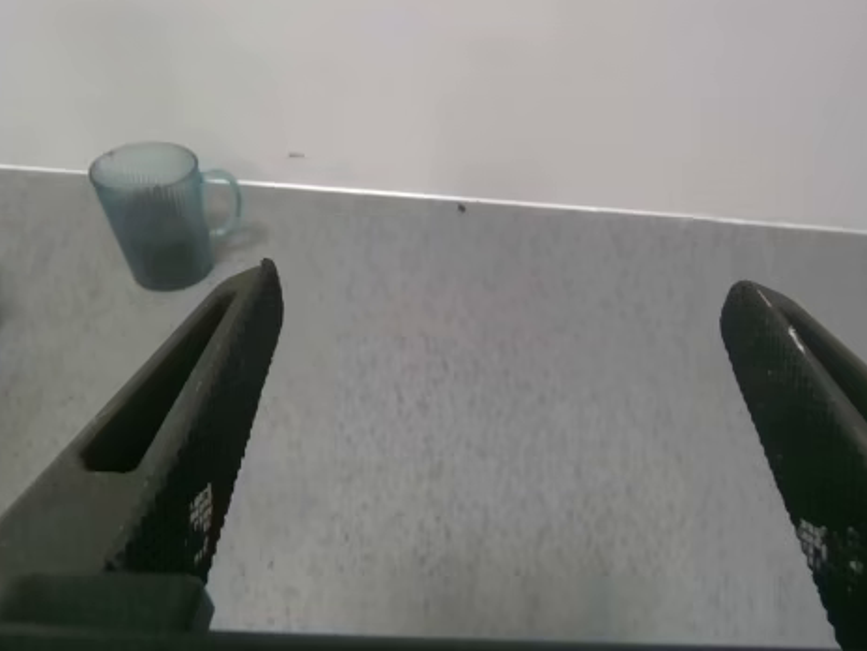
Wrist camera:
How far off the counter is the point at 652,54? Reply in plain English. Its height is 177 mm.
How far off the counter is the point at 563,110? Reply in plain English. It's 113 mm up.
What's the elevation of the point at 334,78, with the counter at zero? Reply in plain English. It's 128 mm up.
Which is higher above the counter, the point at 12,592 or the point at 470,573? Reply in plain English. The point at 12,592 is higher.
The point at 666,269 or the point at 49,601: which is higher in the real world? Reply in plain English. The point at 49,601 is higher.
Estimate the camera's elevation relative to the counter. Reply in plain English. The camera is at 370 mm.
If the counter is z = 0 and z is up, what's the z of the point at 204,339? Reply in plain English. It's 300 mm up.
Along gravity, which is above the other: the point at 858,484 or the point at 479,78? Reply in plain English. The point at 858,484 is higher.
